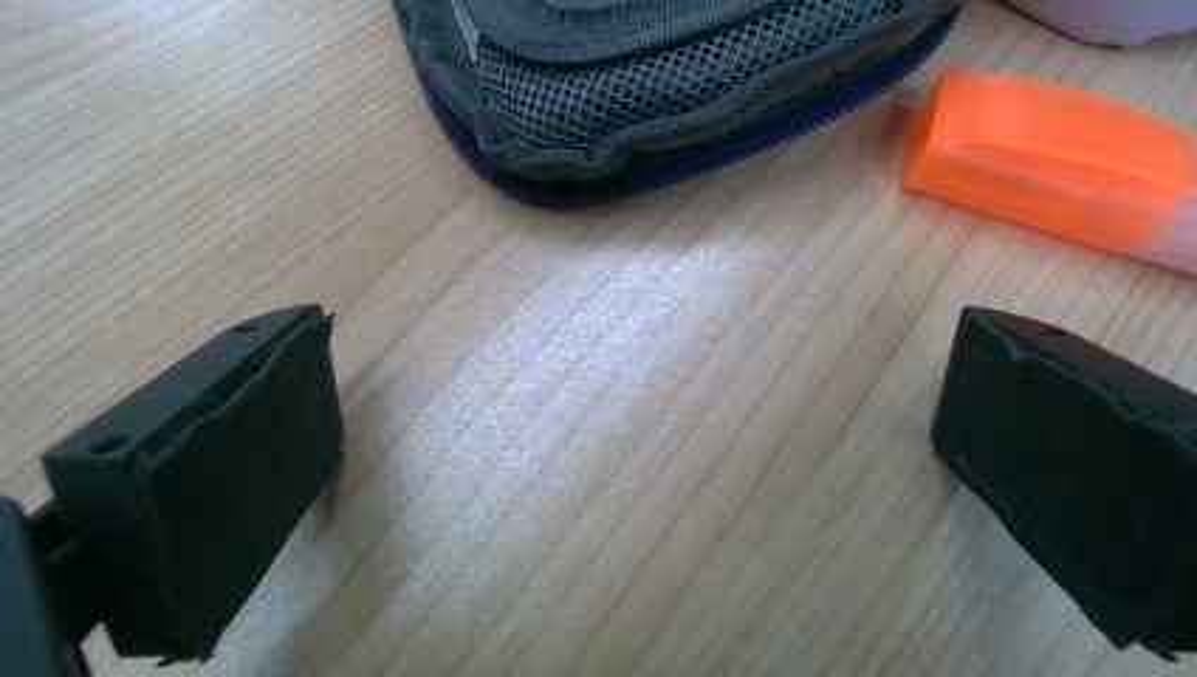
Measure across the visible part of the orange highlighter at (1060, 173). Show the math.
True size ~ 2.5 cm
Opposite edges: (1043, 233), (1086, 90)
Size in the image = sqrt((1086 - 1043)**2 + (233 - 90)**2) = 149 px
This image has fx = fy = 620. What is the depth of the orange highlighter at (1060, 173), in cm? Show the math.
Distance = focal length * true size / size in the image = 620 * 2.5 / 149 = 10.4 cm
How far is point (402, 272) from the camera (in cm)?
10.8
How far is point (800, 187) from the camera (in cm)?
11.5
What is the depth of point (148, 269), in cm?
10.8
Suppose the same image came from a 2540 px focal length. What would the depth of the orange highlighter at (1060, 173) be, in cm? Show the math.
Distance = focal length * true size / size in the image = 2540 * 2.5 / 149 = 42.6 cm
